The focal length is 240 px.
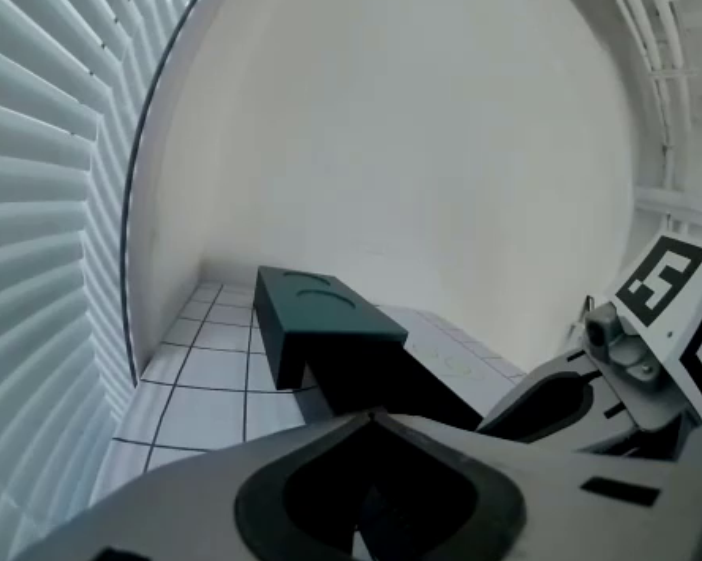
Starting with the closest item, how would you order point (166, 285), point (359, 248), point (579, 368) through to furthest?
point (579, 368), point (166, 285), point (359, 248)

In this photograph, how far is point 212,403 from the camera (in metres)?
0.175

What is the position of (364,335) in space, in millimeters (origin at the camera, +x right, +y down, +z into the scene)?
(14, 58, 242)

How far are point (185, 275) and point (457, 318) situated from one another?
718 mm

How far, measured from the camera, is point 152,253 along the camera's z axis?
7.87 inches

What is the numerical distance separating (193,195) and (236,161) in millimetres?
150

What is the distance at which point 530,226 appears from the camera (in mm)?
725

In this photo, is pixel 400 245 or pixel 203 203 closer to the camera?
pixel 203 203

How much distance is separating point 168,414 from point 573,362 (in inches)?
12.38

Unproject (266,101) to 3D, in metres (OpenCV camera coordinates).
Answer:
(-0.166, -0.350, 0.401)

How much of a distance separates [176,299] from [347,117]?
18.25 inches

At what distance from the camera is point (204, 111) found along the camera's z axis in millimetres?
254

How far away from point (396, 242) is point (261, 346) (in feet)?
1.320

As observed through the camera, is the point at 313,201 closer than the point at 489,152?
Yes

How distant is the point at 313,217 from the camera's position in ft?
1.621

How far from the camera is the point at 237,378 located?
21.6cm

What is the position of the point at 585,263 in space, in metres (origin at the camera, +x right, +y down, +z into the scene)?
(1.283, -0.124, 0.978)

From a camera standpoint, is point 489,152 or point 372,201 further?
point 489,152

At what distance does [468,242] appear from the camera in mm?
644

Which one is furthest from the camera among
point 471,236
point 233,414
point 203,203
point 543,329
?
point 543,329

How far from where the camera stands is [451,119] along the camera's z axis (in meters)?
0.528

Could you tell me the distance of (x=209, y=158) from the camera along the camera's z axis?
1.138 ft

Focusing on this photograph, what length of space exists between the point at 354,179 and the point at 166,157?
37.5cm
